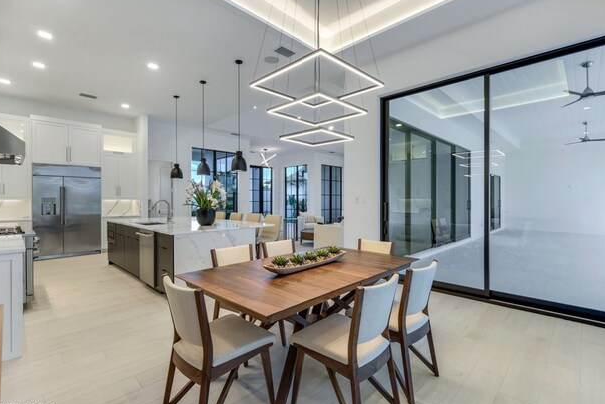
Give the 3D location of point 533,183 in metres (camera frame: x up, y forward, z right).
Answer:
(0.21, 3.34, 2.67)

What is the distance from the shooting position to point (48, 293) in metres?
3.88

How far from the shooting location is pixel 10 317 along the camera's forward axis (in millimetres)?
2323

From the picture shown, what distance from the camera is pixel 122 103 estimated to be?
6.31 metres

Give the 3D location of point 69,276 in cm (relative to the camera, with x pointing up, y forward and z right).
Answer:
(-120, 469, -375)

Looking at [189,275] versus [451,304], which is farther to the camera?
[451,304]

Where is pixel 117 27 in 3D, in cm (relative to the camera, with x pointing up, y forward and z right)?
(210, 355, -224)

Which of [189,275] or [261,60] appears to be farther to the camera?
[261,60]

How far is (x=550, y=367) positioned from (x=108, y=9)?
5324 millimetres

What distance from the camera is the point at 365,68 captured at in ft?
15.0

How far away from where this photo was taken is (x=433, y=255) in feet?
14.3

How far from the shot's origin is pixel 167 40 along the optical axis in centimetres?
383

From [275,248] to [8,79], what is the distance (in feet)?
18.9

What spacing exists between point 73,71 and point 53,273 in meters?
3.32

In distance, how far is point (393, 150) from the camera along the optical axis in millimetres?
4558

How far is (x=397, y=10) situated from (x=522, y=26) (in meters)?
1.37

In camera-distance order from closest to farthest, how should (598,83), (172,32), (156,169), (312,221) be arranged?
(598,83), (172,32), (156,169), (312,221)

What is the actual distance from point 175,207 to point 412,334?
7525 millimetres

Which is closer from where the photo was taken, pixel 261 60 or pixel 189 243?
pixel 189 243

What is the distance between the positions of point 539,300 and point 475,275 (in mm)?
672

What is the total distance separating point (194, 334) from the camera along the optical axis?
1.48 m

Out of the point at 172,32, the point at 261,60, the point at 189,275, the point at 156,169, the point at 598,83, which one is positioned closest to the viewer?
the point at 189,275

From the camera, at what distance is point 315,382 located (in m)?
2.01
